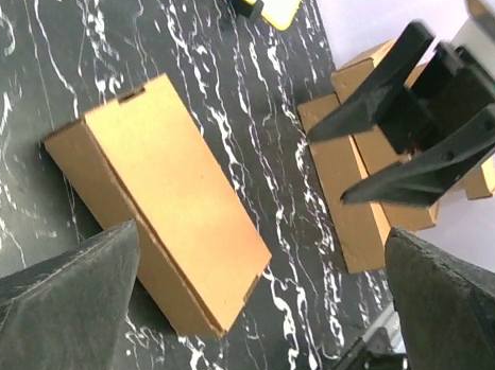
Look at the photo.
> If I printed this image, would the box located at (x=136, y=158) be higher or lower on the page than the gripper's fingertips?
higher
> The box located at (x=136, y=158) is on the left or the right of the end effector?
left
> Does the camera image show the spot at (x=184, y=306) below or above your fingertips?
below
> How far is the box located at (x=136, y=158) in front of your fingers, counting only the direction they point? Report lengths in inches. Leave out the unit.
4.2
